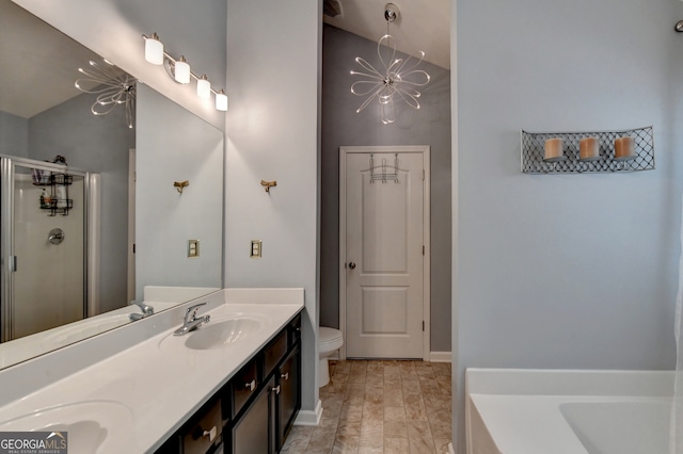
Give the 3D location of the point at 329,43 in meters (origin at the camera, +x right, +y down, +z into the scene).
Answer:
(-0.13, -1.92, 3.29)

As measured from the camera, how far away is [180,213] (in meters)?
1.76

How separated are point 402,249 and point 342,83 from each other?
1829 mm

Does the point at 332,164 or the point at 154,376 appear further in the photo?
the point at 332,164

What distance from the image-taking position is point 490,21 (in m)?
1.65

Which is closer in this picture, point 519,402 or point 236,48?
point 519,402

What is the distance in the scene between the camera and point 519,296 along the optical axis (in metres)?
1.63

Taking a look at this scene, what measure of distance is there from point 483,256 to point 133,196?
171 centimetres

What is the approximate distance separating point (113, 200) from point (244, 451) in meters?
1.15

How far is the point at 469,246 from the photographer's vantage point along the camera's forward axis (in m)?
1.66

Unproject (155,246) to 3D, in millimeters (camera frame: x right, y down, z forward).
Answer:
(-919, 97, 1554)

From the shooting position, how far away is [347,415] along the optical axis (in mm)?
2244

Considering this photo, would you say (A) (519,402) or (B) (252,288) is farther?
(B) (252,288)

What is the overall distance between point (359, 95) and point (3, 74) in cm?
274

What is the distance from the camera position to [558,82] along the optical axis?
1.62m

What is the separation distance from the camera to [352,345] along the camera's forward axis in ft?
10.6

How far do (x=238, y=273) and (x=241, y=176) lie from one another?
0.67 metres

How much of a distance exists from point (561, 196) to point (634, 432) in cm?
113

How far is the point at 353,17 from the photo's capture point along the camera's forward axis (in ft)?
9.62

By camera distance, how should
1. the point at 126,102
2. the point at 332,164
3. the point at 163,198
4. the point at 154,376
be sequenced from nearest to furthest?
the point at 154,376 < the point at 126,102 < the point at 163,198 < the point at 332,164

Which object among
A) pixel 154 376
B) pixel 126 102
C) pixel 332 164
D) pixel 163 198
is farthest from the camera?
pixel 332 164

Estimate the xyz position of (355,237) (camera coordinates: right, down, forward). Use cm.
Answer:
(15, 10, 325)

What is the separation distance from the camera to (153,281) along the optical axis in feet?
5.01
